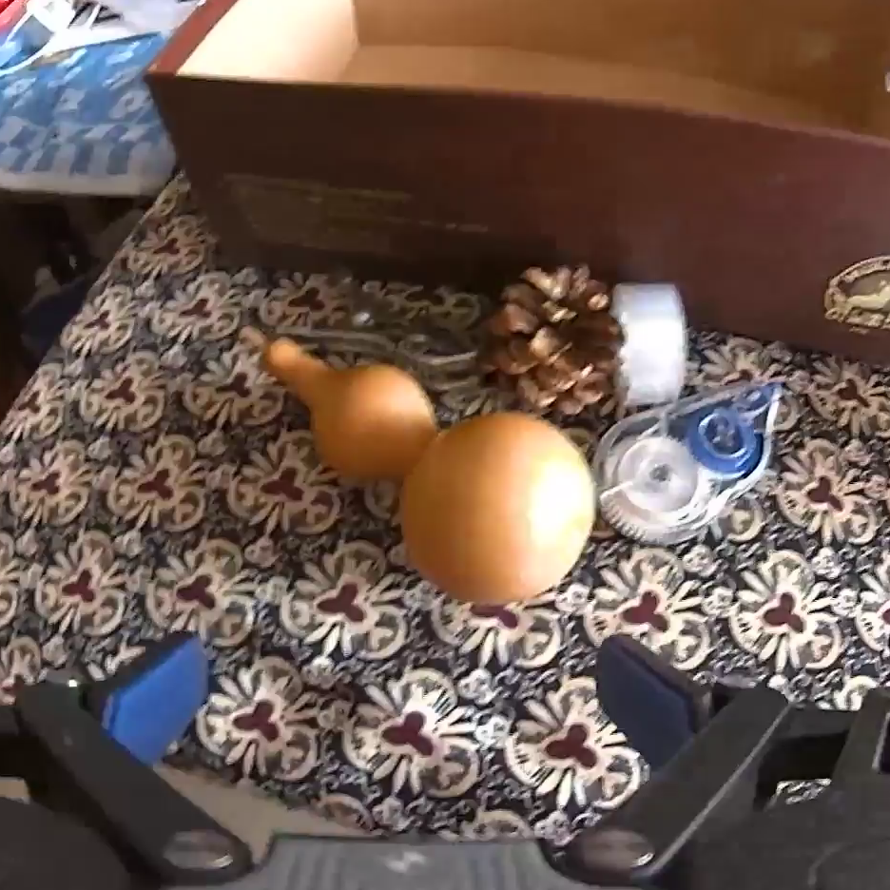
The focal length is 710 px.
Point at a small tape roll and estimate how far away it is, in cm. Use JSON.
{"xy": [651, 338], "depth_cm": 21.6}
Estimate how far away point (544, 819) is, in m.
0.184
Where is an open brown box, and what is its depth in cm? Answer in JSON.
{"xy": [580, 220], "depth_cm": 21.5}
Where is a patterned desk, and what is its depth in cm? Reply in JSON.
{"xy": [162, 495], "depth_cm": 25.1}
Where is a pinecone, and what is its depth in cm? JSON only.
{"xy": [551, 338], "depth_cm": 22.5}
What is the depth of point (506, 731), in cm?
20.0
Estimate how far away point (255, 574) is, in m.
0.234
